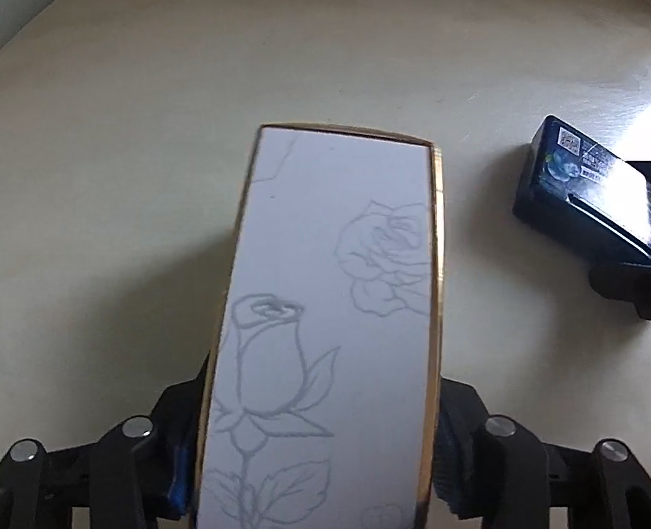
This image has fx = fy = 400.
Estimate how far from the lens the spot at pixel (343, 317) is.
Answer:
8.0 centimeters
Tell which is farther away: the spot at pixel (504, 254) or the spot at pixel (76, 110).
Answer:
The spot at pixel (76, 110)
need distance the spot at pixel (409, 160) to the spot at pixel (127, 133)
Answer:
12.6 centimeters
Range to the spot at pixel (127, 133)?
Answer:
15.3 centimeters
